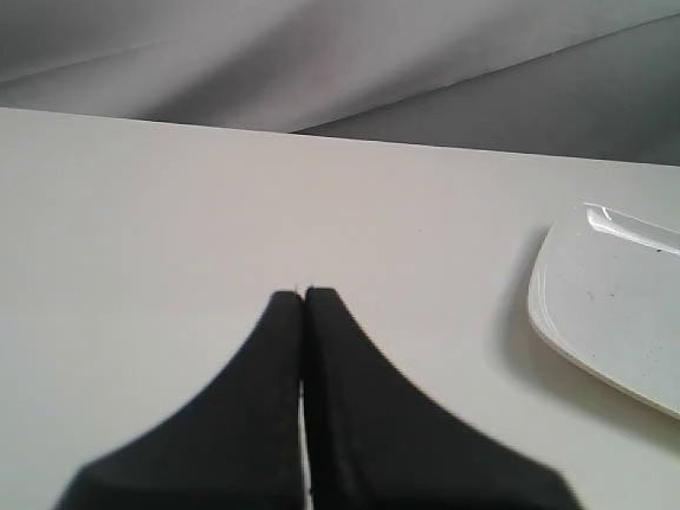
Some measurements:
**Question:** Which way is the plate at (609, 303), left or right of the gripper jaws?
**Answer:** right

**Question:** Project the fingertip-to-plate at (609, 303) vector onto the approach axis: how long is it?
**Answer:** 295 millimetres

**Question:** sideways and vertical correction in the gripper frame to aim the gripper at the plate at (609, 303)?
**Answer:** right: 237 millimetres, down: 162 millimetres

